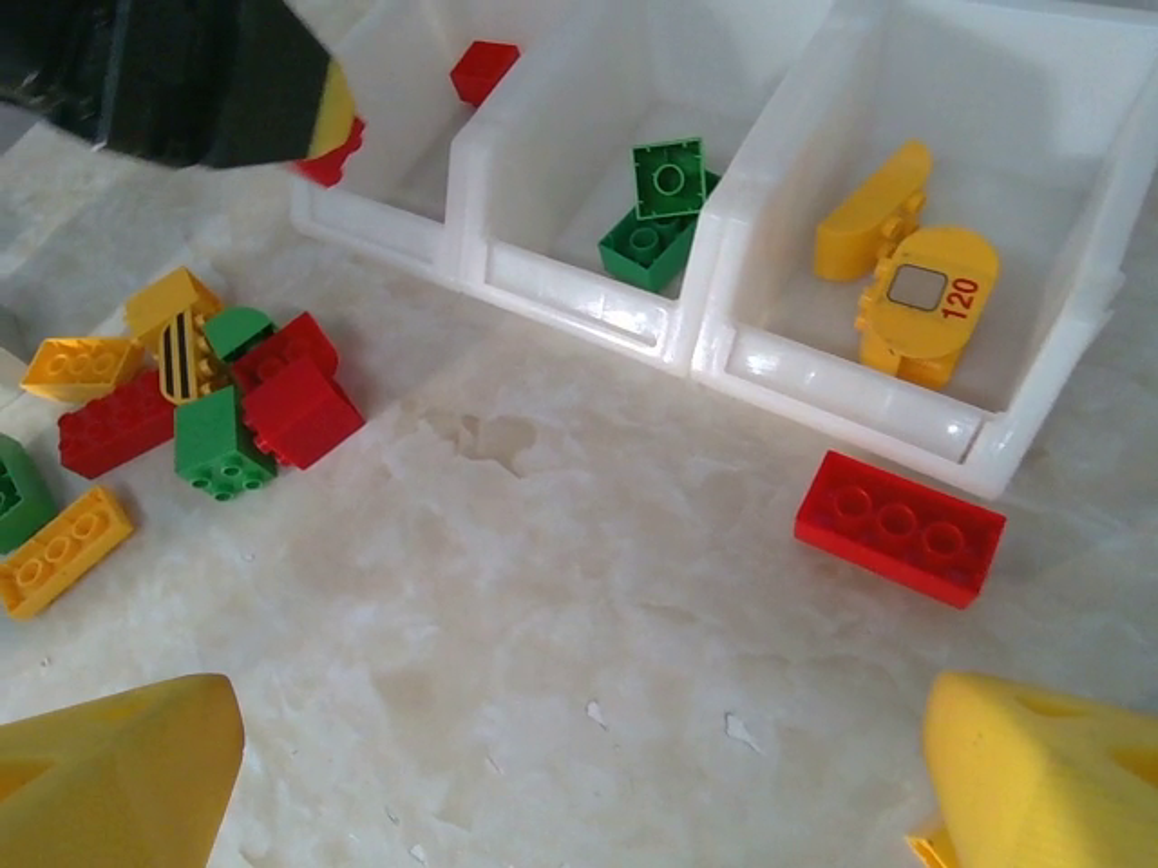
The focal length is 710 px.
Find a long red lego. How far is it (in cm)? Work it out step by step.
Location: (900, 525)
Endpoints: (880, 574), (916, 483)
Size in pixels = √((916 - 880)² + (574 - 483)²) = 98 px
Real size ≈ 3.5 cm
Distance = focal length × real size / size in pixels = 710 × 3.5 / 98 = 25.4 cm
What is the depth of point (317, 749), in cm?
28.3
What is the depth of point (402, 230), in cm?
34.7
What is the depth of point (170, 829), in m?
0.08
